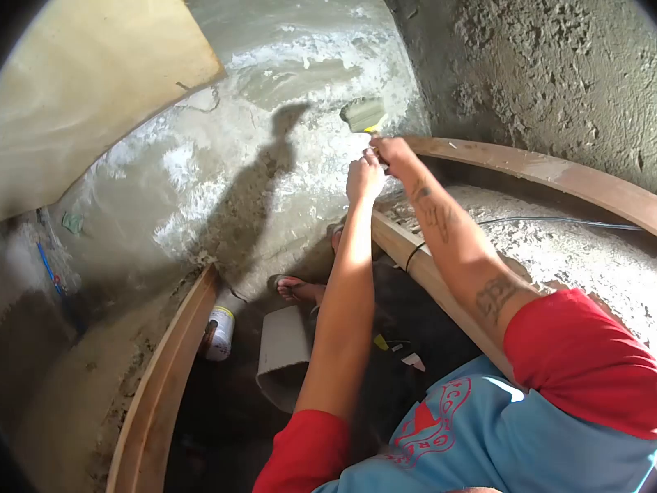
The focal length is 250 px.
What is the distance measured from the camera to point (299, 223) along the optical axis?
1.039 meters

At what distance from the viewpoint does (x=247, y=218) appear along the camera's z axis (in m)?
0.997

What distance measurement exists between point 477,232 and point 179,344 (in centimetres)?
72.6

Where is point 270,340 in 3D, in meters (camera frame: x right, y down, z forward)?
(-0.229, 0.368, 0.928)

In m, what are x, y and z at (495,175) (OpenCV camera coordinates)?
(0.550, -0.241, 0.685)

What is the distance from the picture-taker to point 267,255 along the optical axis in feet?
3.404

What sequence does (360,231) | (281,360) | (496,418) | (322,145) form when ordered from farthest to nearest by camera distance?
(322,145)
(281,360)
(360,231)
(496,418)

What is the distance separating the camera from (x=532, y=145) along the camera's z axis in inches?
18.95

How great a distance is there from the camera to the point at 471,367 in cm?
39.2

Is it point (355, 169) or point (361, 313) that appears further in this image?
point (355, 169)

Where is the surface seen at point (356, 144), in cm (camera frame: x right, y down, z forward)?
(10.9, -41.4, 96.7)

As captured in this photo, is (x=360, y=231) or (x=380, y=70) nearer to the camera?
(x=360, y=231)

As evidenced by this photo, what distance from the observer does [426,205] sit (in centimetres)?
36.9

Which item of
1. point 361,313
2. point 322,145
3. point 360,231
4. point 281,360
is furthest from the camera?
point 322,145

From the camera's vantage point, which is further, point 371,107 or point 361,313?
point 371,107

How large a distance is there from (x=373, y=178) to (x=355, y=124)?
0.195 metres

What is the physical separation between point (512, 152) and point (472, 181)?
34.9 centimetres

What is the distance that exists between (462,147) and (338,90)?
0.548 m

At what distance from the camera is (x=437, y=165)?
0.897 metres

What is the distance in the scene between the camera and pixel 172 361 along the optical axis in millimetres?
502

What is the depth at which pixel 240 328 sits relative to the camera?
3.719 feet

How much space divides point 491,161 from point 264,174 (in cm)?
79.8

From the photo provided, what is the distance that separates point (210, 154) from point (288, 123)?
0.330m
